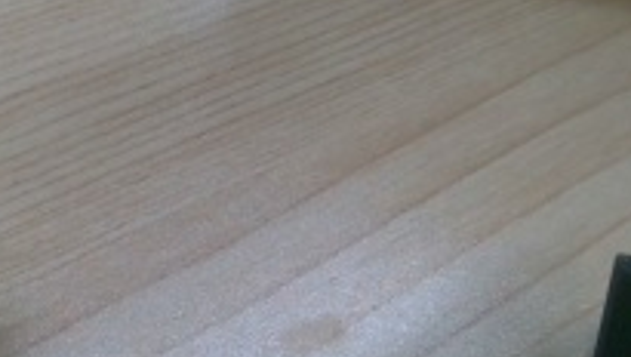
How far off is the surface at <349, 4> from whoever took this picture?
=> About 0.138 m
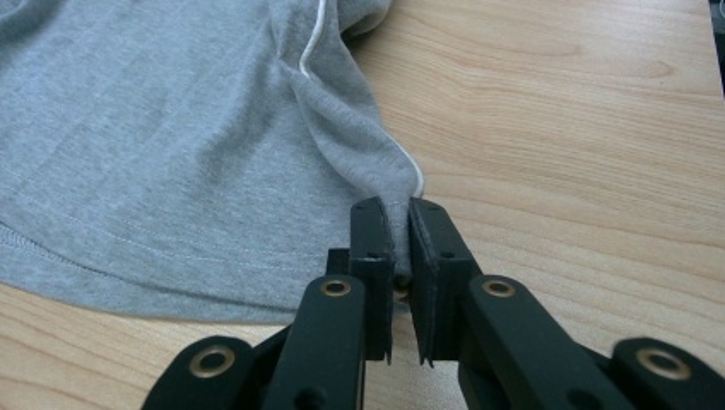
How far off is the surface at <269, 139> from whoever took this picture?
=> About 0.160 m
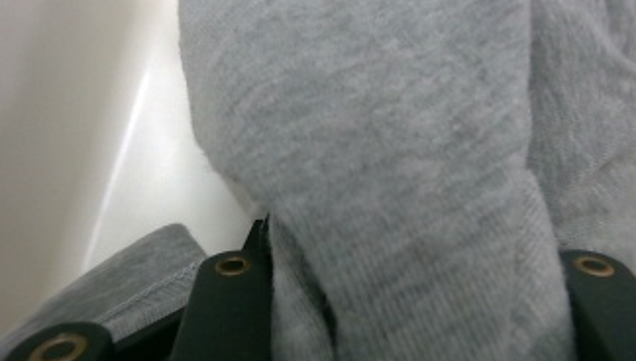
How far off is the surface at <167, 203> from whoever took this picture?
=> About 0.150 m
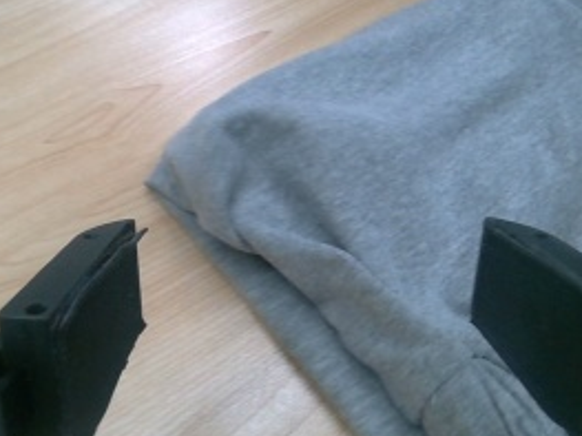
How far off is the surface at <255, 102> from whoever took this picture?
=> About 0.158 m
